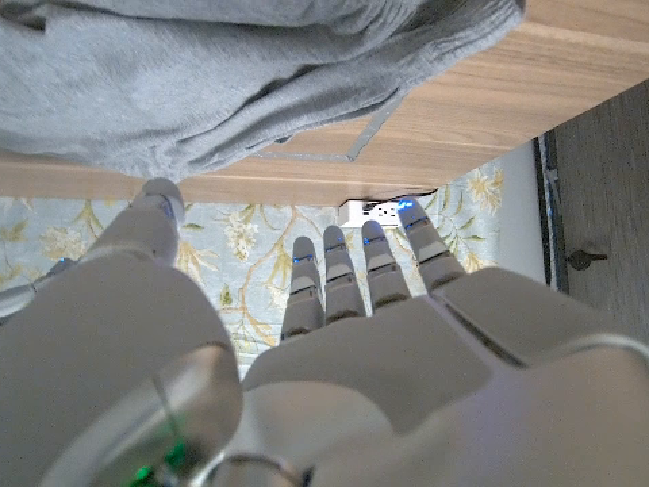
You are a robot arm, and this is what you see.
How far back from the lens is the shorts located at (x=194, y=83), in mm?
Somewhere near 257 mm.
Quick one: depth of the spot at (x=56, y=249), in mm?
It's 585 mm away.
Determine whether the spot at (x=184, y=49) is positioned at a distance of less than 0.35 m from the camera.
yes
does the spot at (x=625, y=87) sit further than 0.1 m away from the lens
yes
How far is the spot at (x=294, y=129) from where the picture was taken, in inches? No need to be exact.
11 in or so.
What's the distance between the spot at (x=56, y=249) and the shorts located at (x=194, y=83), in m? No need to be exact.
It comes to 0.56 m.
